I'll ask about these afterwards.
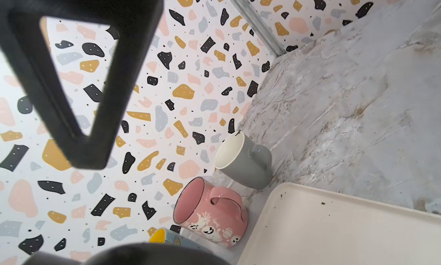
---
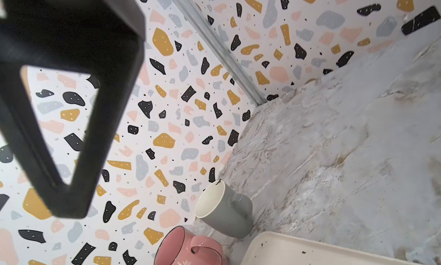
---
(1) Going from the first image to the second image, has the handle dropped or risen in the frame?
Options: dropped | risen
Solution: dropped
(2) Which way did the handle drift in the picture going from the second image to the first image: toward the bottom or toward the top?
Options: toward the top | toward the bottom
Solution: toward the top
